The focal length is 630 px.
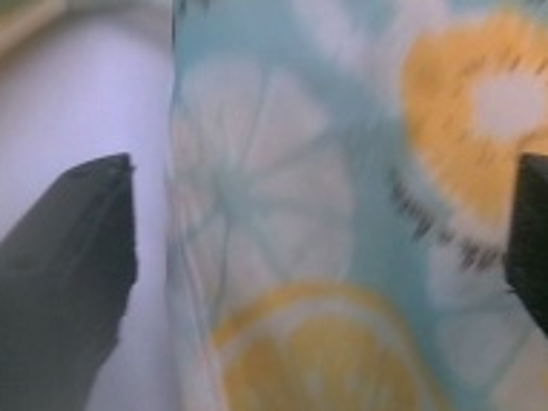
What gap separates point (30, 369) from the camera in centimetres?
6.9

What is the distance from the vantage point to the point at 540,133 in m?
0.122

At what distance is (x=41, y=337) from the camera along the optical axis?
6.9cm

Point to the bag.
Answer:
(262, 171)

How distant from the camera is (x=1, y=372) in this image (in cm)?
6.8

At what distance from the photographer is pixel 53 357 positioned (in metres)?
0.070

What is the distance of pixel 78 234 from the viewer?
0.076m
